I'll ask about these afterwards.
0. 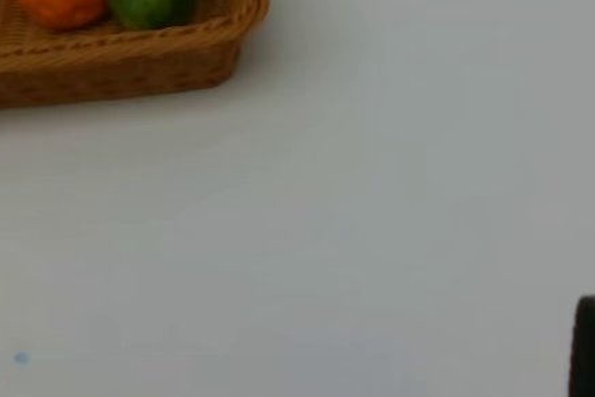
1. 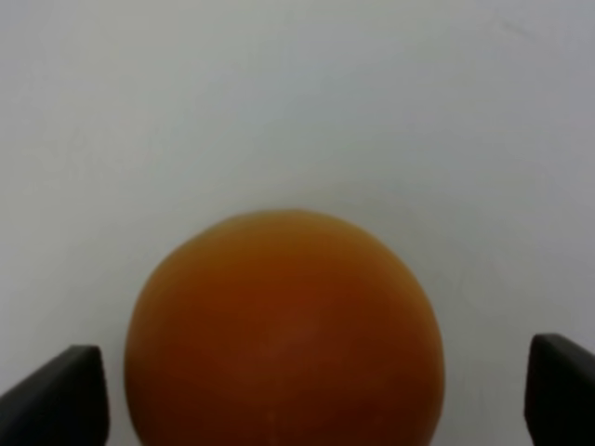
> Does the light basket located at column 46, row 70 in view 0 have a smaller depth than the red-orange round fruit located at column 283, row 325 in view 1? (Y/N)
N
